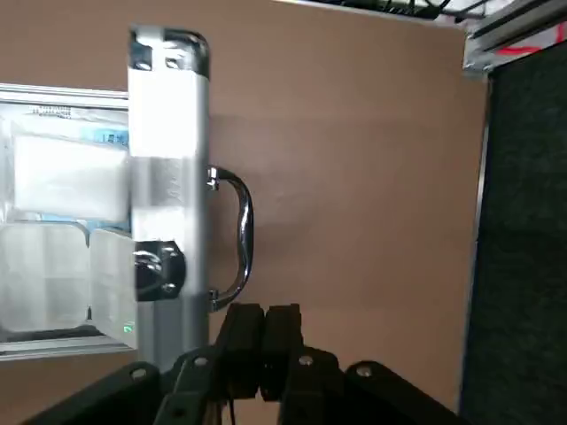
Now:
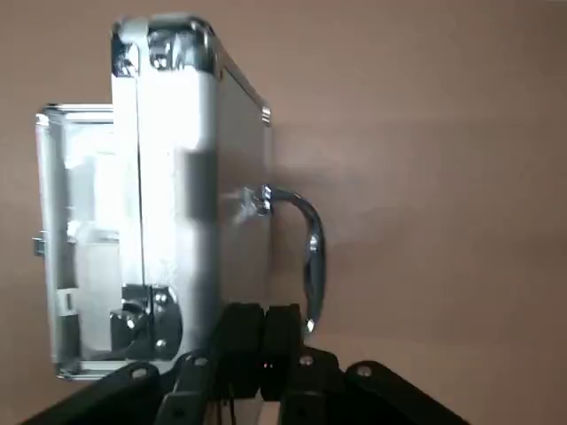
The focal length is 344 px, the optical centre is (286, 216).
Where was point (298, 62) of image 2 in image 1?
[233, 66]
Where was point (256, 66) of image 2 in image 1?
hidden
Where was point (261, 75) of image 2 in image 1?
hidden
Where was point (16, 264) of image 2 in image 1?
out of view
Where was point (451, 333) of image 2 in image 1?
[359, 308]
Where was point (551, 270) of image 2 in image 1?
[436, 254]
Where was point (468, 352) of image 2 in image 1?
[372, 324]
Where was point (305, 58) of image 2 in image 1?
[239, 63]
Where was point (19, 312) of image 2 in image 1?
out of view
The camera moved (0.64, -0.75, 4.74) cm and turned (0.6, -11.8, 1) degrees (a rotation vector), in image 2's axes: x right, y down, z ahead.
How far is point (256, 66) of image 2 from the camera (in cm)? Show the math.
Same point in image 1: hidden, so can't triangulate
Estimated depth ≈ 40.2 cm
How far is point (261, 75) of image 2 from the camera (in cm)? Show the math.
Same point in image 1: hidden, so can't triangulate
Estimated depth ≈ 40.3 cm
